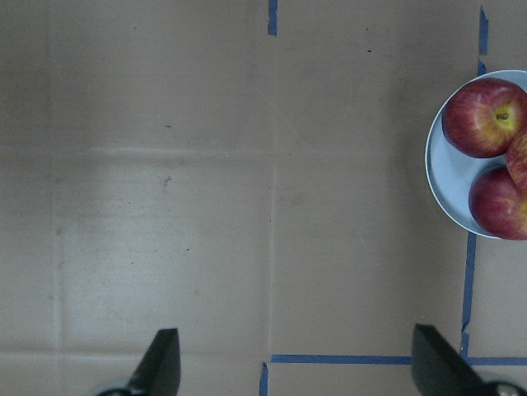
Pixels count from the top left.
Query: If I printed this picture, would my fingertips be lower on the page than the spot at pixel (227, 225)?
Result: Yes.
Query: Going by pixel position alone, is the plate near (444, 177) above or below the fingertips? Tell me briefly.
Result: In the image, the plate near (444, 177) is above the fingertips.
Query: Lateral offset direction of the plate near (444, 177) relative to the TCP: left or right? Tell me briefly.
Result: Right, judging by the image.
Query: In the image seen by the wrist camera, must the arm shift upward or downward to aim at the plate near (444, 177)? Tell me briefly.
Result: That's a move up.
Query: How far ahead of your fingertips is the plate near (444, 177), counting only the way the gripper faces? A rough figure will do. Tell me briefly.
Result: Approx. 28 cm.
